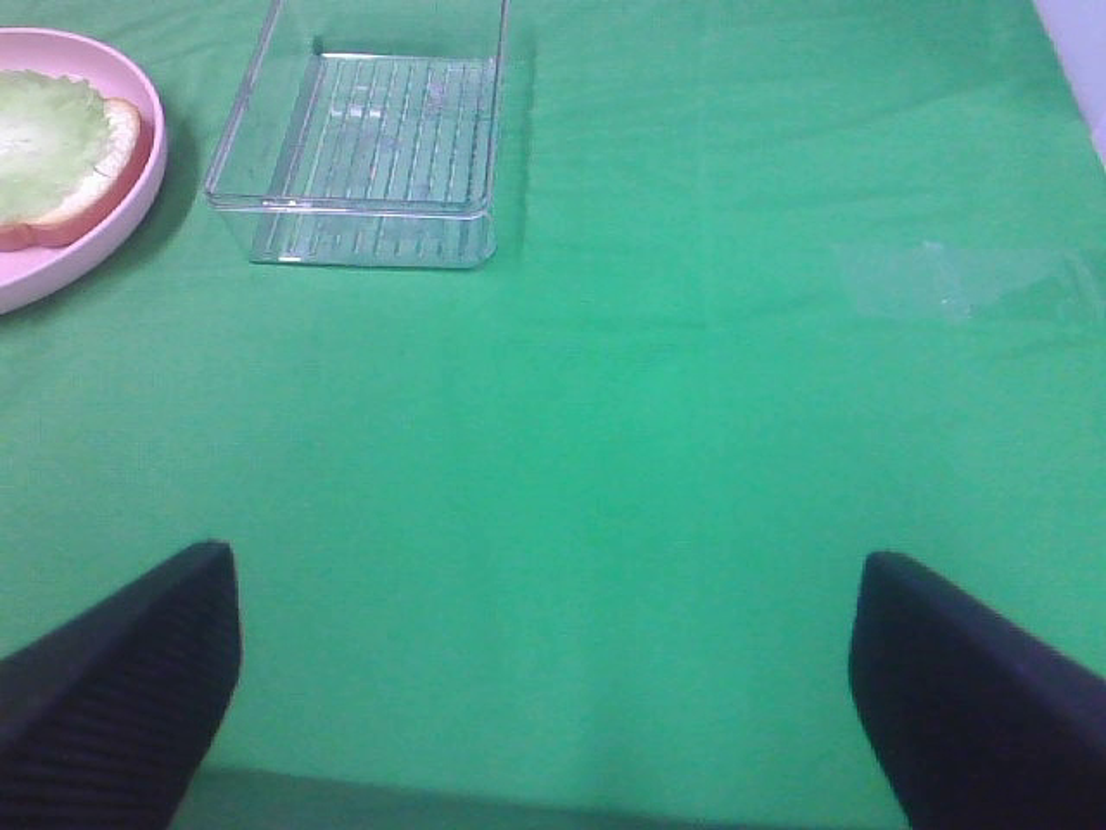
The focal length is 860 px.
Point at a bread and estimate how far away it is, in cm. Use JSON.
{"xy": [94, 197], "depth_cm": 42.5}
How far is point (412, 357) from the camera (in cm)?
40.0
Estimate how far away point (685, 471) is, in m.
0.366
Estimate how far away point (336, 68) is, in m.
0.520
